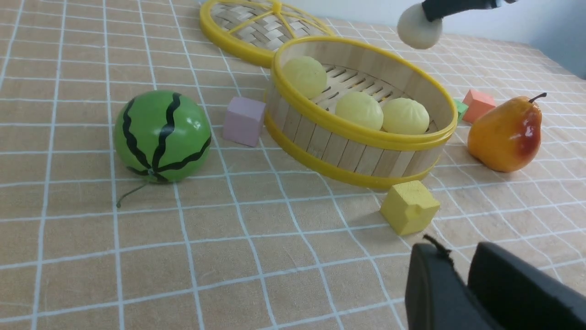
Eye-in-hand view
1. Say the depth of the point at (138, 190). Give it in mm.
around 343 mm
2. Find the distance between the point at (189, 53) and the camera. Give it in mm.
around 545 mm
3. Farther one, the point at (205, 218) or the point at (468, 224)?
the point at (468, 224)
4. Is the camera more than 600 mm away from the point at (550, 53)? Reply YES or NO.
YES
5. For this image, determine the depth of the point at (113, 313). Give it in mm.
around 261 mm
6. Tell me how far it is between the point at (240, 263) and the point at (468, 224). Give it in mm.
around 249 mm
